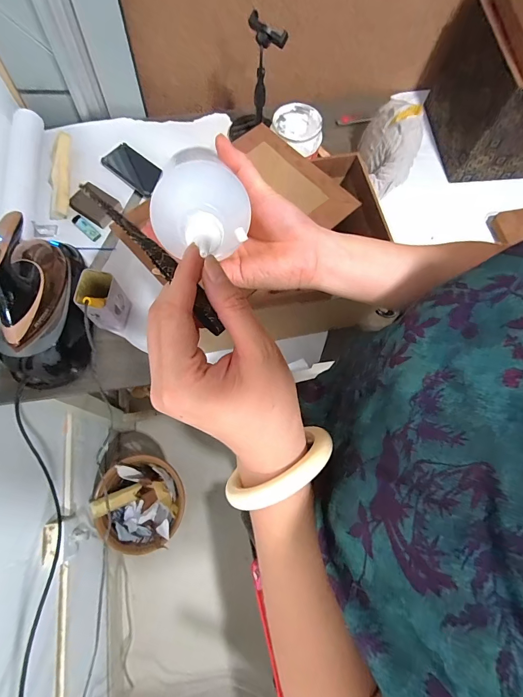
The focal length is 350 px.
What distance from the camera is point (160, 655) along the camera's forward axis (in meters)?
1.074

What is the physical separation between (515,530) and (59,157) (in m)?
1.006

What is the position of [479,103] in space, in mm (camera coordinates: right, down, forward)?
(500, -566, 833)

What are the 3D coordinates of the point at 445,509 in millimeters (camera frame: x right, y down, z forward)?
(86, 76, 172)

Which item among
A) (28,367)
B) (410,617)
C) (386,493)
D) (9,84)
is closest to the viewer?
(410,617)

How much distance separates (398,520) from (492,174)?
3.202 ft

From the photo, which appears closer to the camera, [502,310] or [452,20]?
[502,310]

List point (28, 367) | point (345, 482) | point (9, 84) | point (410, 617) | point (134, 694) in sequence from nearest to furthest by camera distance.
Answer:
point (410, 617) → point (345, 482) → point (28, 367) → point (9, 84) → point (134, 694)

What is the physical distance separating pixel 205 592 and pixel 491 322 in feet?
4.349

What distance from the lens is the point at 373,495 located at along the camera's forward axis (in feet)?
0.665

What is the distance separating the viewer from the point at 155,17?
732 millimetres

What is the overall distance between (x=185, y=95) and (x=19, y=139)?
429 mm

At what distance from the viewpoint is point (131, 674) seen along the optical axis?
3.315ft

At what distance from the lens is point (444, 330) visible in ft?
0.751

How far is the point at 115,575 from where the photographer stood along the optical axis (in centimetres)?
114.6

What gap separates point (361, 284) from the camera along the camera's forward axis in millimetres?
317

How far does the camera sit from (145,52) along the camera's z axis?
0.770 m

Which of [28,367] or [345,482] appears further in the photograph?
[28,367]

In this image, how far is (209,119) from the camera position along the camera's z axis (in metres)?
0.899

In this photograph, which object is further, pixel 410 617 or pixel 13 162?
pixel 13 162

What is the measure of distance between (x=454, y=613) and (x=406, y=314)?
0.179 metres

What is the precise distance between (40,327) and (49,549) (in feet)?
1.689

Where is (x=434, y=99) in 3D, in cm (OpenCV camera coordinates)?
(46.1, -66.7, 96.0)
